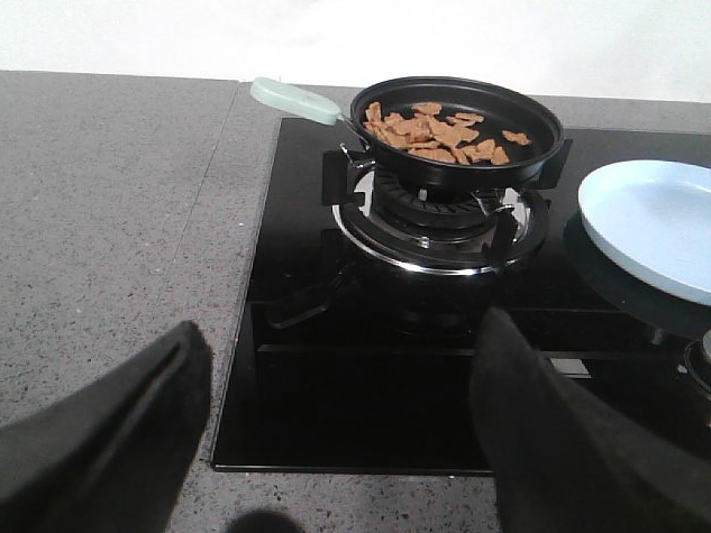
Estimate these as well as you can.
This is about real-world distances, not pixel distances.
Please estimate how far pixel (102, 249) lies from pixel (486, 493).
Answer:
32.2 centimetres
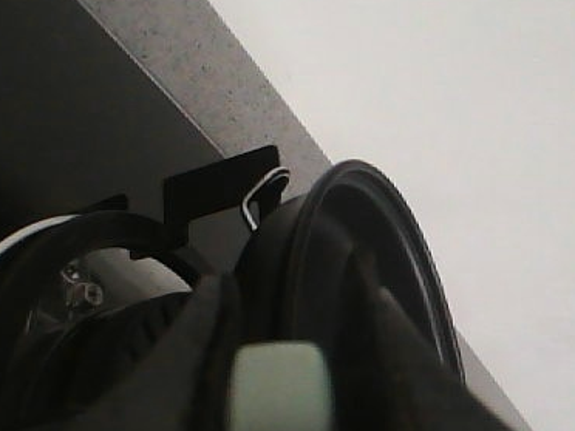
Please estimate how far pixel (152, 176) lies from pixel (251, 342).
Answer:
18.7 centimetres
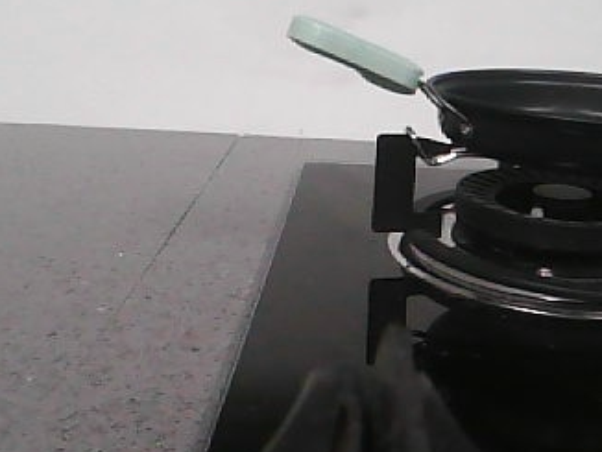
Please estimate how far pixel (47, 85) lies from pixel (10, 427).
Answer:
48.3 centimetres
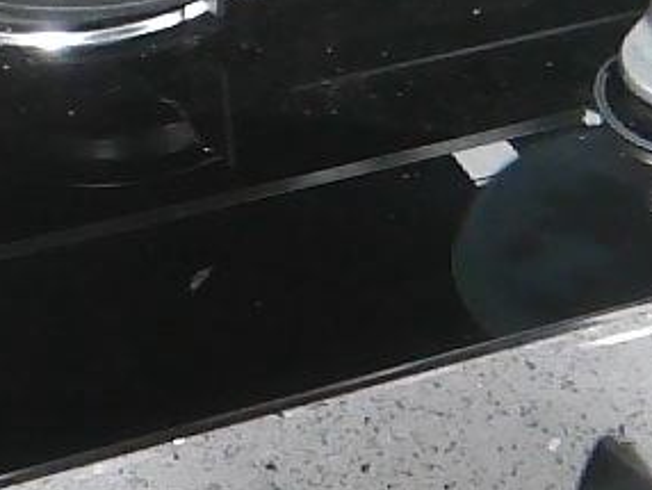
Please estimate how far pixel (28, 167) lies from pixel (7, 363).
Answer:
7.3 centimetres
